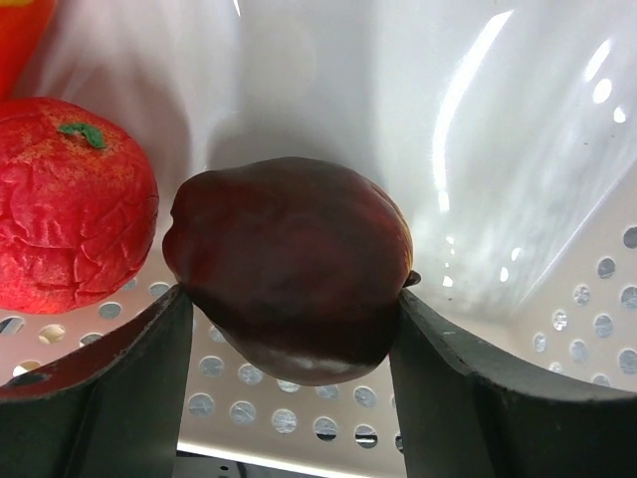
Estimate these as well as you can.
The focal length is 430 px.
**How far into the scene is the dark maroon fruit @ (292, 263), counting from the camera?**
It's 11.7 cm away.

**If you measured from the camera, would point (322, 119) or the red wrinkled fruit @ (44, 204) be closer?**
The red wrinkled fruit @ (44, 204) is nearer the lens.

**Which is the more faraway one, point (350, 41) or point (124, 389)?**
Point (350, 41), by depth.

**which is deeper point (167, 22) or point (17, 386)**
Point (167, 22) is farther.

